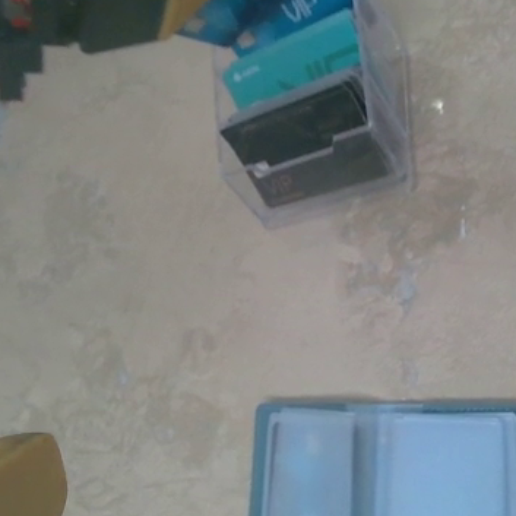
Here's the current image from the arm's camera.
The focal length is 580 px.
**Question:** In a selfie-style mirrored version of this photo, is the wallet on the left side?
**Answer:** yes

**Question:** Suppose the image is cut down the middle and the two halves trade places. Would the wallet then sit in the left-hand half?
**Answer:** yes

